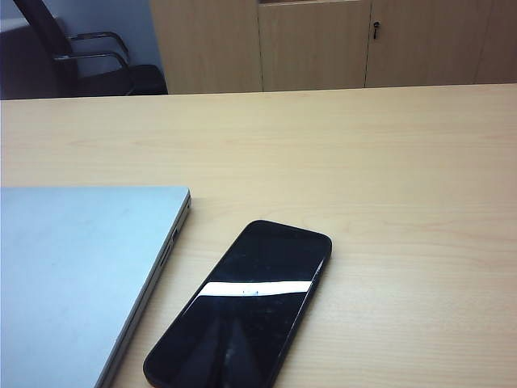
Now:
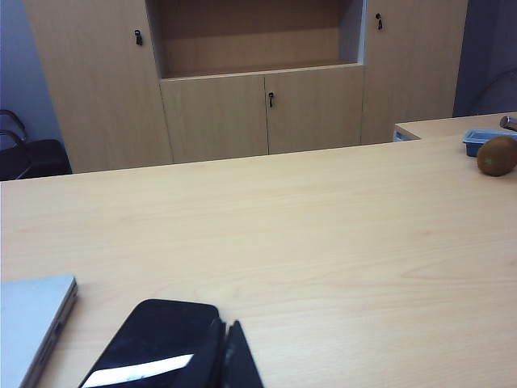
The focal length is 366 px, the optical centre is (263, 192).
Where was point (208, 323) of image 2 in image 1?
[321, 252]
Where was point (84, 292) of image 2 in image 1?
[195, 205]
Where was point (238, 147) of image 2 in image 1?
[332, 83]
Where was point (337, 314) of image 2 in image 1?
[465, 265]
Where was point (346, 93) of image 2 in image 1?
[466, 26]
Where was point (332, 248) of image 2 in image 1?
[458, 194]
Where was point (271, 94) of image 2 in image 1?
[376, 23]
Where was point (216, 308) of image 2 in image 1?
[329, 238]
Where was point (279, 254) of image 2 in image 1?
[395, 193]
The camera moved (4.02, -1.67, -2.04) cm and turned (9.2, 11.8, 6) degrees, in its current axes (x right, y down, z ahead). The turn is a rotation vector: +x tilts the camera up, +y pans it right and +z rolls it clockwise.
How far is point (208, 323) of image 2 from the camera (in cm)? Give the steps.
In image 1: (321, 252)
Lens distortion: small
With the camera's turn undone = (321, 252) rotated by (-9.2, -11.8, -6) degrees = (255, 311)
Shift in x = 255 - 208 = 47 px
Pixels from centre = 255 - 263 = -8 px
Depth = (focal length * move right - pixels from centre * move ahead) / shift = (366 * 4.02 - (-8) * (-2.04)) / 47 = (1471.32 - 16.32) / 47 = 1455 / 47 = 31.0 cm
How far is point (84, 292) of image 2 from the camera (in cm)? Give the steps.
In image 1: (195, 205)
Lens distortion: small
With the camera's turn undone = (195, 205) rotated by (-9.2, -11.8, -6) degrees = (115, 279)
Shift in x = 115 - 84 = 31 px
Pixels from centre = 115 - 263 = -148 px
Depth = (focal length * move right - pixels from centre * move ahead) / shift = (366 * 4.02 - (-148) * (-2.04)) / 31 = (1471.32 - 301.92) / 31 = 1169.4 / 31 = 37.7 cm
